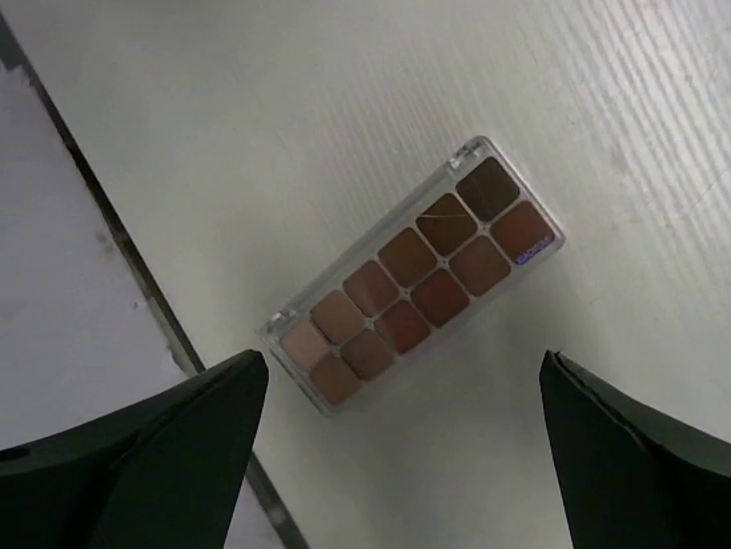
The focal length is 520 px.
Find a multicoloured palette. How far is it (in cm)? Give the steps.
Pixel: (473, 225)
Edges: (369, 232), (446, 328)
Size in pixels = √((446 − 369)² + (328 − 232)²) = 123 px
Real size ≈ 5.1 cm
Distance = focal length × real size / size in pixels = 520 × 5.1 / 123 = 21.6 cm
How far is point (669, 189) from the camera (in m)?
0.18
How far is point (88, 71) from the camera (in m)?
0.23
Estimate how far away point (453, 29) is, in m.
0.19
